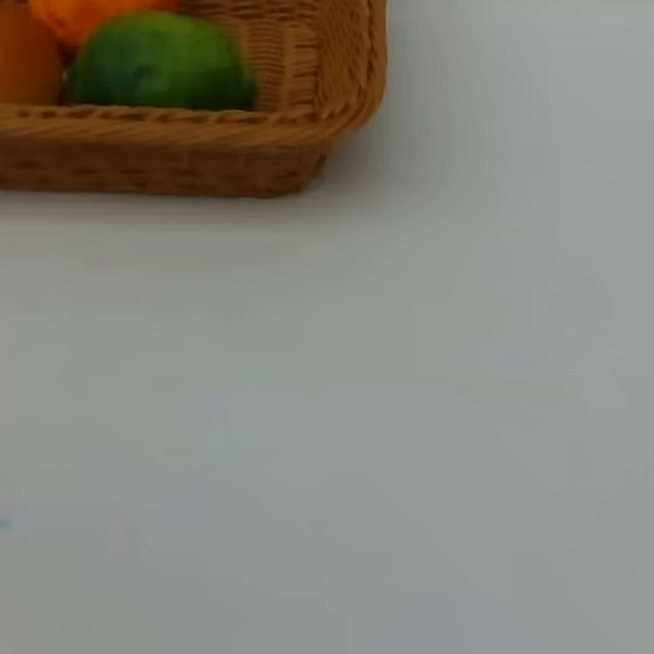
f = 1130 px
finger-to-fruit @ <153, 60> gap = 424 mm.
